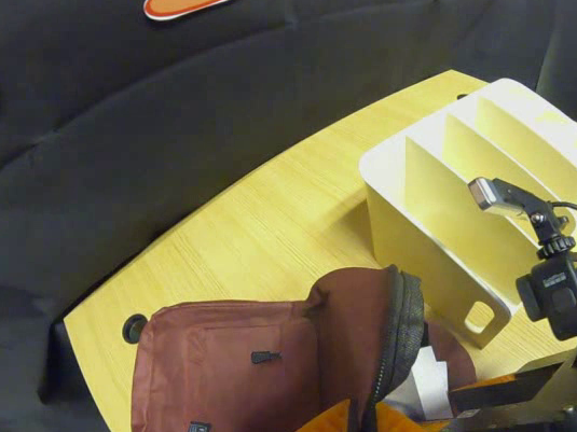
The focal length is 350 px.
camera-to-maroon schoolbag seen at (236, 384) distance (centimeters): 30
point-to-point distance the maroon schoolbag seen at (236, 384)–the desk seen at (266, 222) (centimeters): 32
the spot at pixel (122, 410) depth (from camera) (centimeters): 41
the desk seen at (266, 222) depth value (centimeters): 57
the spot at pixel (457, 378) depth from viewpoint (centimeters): 27
